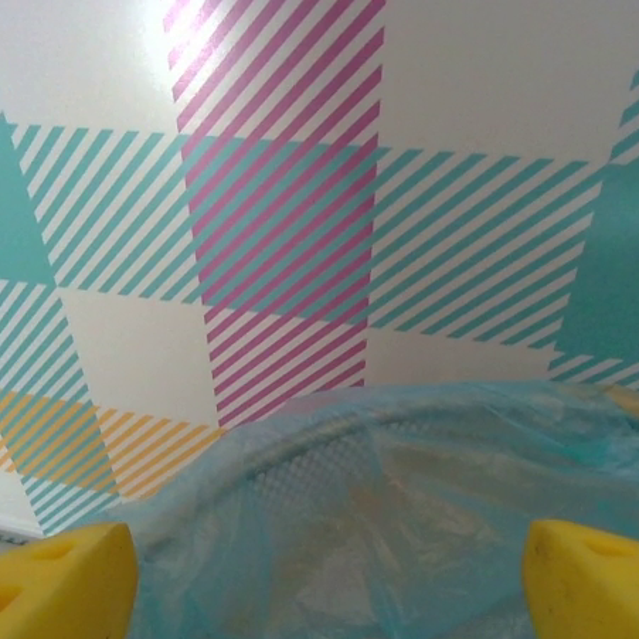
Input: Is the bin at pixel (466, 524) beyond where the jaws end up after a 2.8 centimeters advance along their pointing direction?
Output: yes
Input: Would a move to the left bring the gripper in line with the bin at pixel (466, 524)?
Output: no
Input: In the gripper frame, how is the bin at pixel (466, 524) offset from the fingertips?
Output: 4.3 centimeters right, then 5.1 centimeters down, then 5.8 centimeters forward
